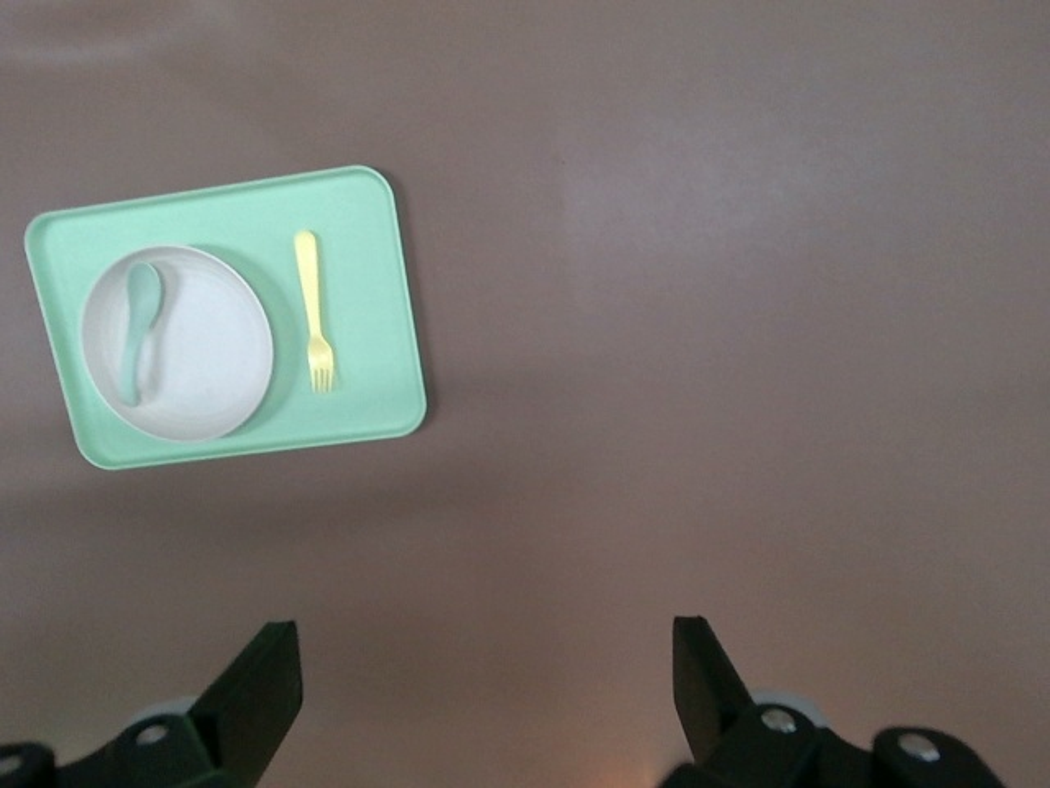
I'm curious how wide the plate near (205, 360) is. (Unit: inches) 8 inches
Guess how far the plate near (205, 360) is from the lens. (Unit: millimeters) 647 millimeters
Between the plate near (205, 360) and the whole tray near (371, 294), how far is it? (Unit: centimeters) 19 centimeters
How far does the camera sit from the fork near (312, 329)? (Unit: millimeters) 636 millimeters
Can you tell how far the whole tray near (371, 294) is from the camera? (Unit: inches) 25 inches
